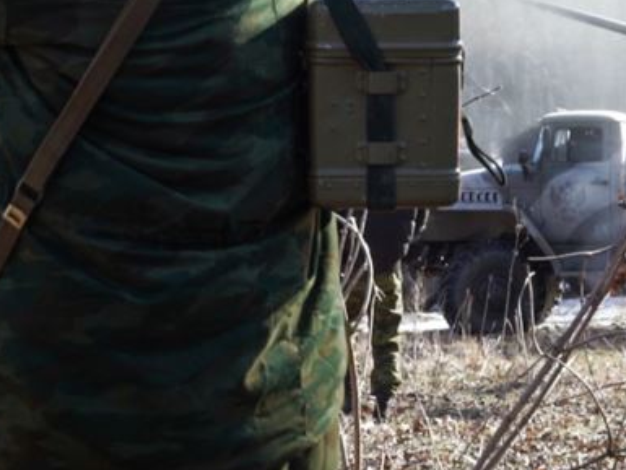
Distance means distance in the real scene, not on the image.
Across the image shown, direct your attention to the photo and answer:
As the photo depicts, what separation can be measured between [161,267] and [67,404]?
195mm

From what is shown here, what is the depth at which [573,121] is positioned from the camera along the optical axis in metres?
17.1

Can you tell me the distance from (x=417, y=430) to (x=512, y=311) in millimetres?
8723

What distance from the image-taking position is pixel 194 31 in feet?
6.33

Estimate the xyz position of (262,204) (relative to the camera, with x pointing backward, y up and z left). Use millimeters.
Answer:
(-2005, 39, 63)

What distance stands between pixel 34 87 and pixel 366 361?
6.98ft

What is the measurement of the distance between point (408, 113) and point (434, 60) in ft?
0.26

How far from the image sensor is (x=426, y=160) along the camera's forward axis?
2.09 meters

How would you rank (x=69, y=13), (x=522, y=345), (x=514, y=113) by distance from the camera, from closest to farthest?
(x=69, y=13), (x=522, y=345), (x=514, y=113)

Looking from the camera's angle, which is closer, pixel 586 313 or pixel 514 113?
pixel 586 313

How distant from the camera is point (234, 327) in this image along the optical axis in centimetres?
195

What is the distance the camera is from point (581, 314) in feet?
9.75

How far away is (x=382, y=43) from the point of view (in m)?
2.06

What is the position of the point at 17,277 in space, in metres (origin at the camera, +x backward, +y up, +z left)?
(-1.87, -0.05, 0.35)

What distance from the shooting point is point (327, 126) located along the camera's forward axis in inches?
80.1

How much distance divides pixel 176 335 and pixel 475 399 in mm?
6269

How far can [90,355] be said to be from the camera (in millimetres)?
1868

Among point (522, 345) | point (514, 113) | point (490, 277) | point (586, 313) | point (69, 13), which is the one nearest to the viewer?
point (69, 13)

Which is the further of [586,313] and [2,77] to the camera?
[586,313]

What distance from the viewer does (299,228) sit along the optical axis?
2090 millimetres

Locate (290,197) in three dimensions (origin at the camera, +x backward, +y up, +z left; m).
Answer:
(-2.06, 0.05, 0.03)

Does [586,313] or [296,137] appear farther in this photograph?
[586,313]

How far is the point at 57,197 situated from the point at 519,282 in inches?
542
